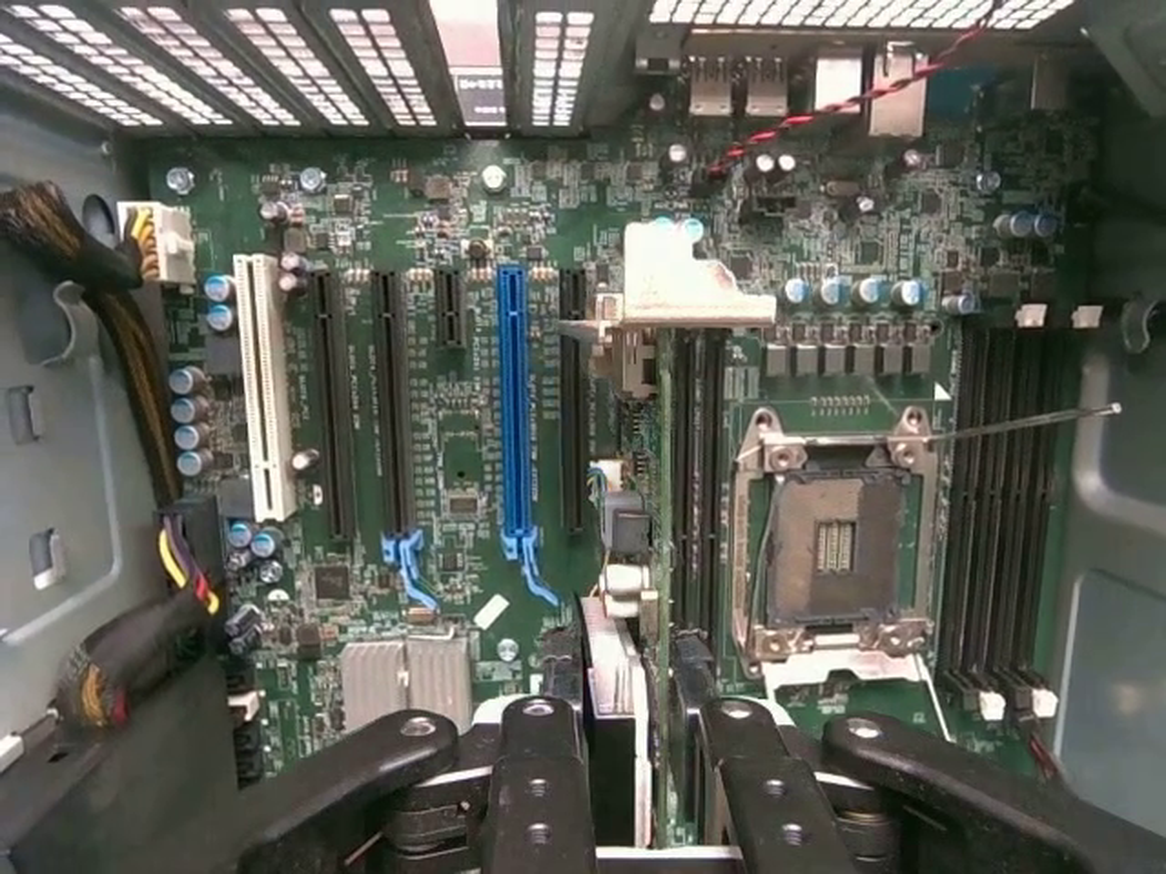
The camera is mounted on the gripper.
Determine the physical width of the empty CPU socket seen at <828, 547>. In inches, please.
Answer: 1.9
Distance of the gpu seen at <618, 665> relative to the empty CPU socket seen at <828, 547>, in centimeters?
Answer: 15.4
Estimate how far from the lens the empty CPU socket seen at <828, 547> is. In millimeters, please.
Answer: 264
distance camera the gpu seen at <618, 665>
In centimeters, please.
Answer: 13.6
